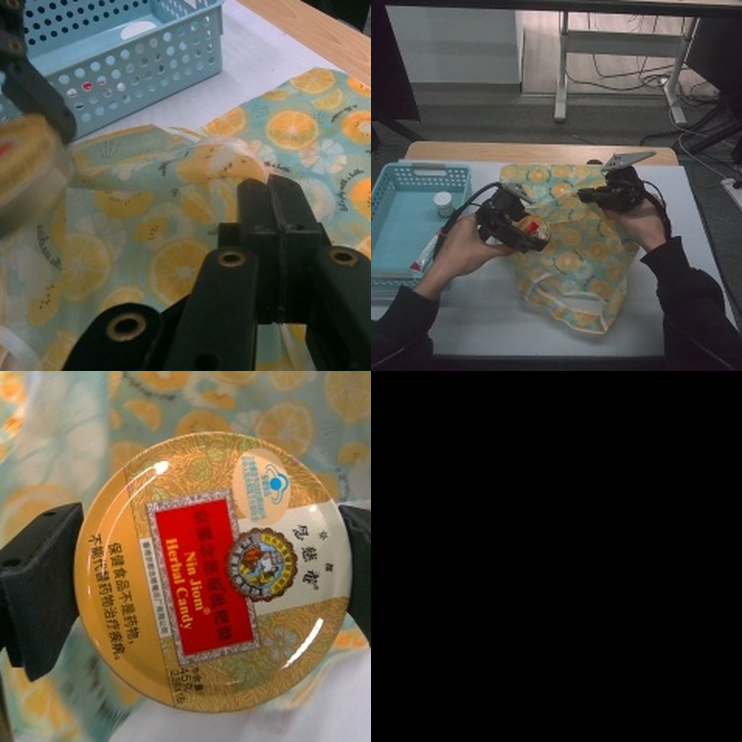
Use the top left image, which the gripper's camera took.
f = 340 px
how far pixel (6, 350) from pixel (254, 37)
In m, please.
about 0.408 metres

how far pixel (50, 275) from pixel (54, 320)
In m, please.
about 0.033 metres

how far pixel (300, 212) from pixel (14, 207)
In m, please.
about 0.108 metres

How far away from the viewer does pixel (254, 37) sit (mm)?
about 425 millimetres

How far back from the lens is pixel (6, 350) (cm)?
about 24.2 centimetres

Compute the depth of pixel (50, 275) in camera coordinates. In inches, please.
about 10.5 inches

